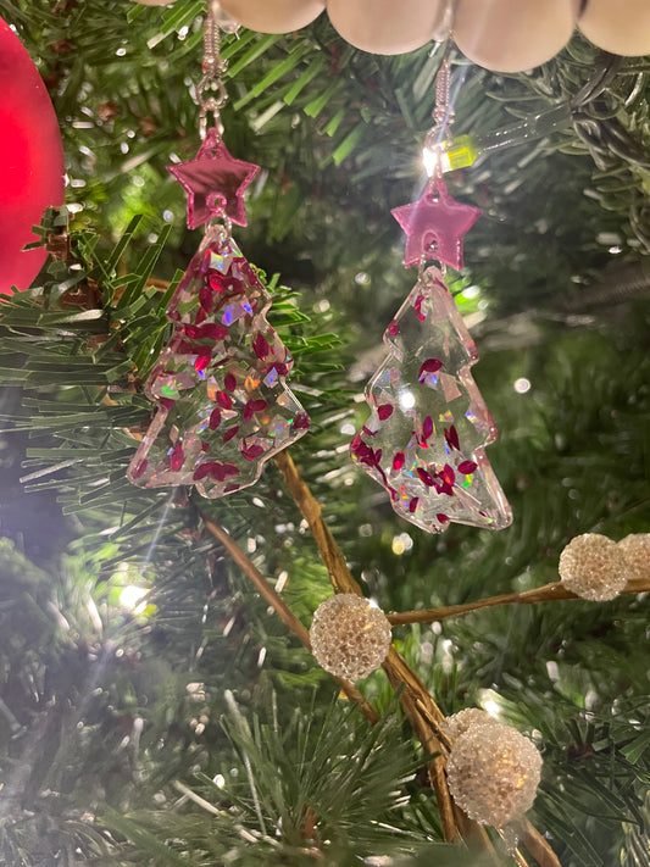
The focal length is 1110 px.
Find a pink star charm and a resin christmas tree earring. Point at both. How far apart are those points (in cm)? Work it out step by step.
Pink star charm: at (215, 182), depth ≈ 15.8 cm
Resin christmas tree earring: at (431, 373), depth ≈ 16.3 cm
Gap across the image ≈ 4.1 cm
Depth gap = 16.3 - 15.8 = 0.5 cm
Straight-line distance = √(gap across the image² + depth gap²) = √(4.1² + 0.5²) = 4.1 cm
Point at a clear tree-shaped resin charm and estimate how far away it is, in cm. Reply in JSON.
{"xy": [218, 379], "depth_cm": 15.8}
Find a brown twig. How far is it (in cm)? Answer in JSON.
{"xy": [393, 660], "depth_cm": 16.4}
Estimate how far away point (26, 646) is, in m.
0.189
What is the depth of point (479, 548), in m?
0.217
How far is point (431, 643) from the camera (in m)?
0.208
